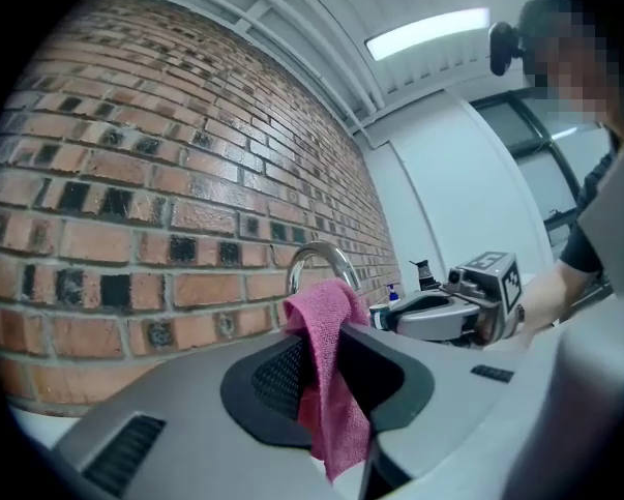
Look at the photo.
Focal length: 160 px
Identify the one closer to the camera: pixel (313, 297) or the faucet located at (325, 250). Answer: pixel (313, 297)
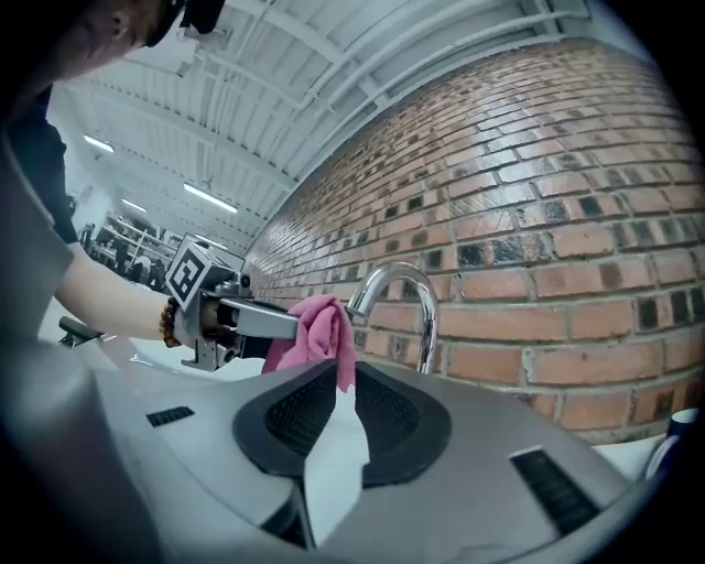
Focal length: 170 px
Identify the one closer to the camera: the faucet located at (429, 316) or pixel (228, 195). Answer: faucet located at (429, 316)
